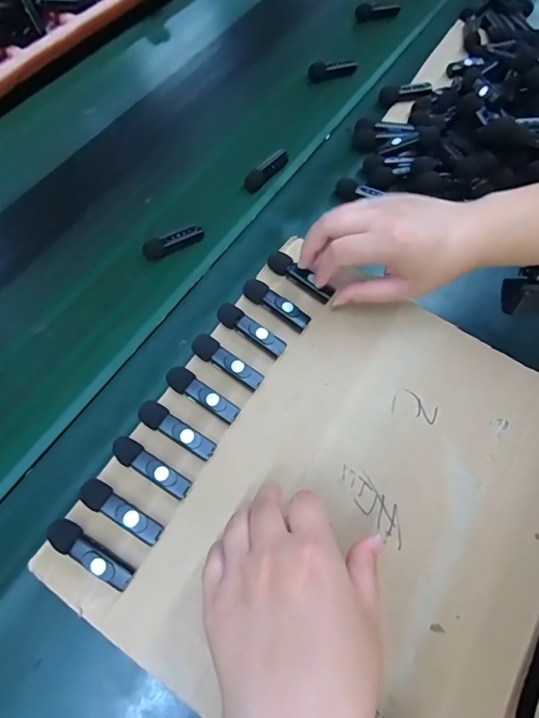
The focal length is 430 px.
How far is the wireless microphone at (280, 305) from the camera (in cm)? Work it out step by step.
Edge pixels: (244, 284), (307, 326)
Real size across the line of sight ~ 6.6 cm
Size in pixels = sqrt((307 - 244)**2 + (326 - 284)**2) = 76 px
Distance = focal length * real size / size in pixels = 430 * 6.6 / 76 = 37.3 cm
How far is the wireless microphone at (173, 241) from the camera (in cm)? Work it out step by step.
Edge pixels: (143, 255), (202, 228)
Real size across the line of sight ~ 6.8 cm
Size in pixels = sqrt((202 - 143)**2 + (255 - 228)**2) = 65 px
Distance = focal length * real size / size in pixels = 430 * 6.8 / 65 = 45.0 cm
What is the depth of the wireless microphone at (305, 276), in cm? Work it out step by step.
Edge pixels: (270, 256), (330, 298)
Real size across the line of sight ~ 6.6 cm
Size in pixels = sqrt((330 - 270)**2 + (298 - 256)**2) = 73 px
Distance = focal length * real size / size in pixels = 430 * 6.6 / 73 = 38.9 cm
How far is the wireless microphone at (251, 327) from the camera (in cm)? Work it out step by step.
Edge pixels: (219, 307), (282, 354)
Real size across the line of sight ~ 6.6 cm
Size in pixels = sqrt((282 - 219)**2 + (354 - 307)**2) = 79 px
Distance = focal length * real size / size in pixels = 430 * 6.6 / 79 = 35.9 cm
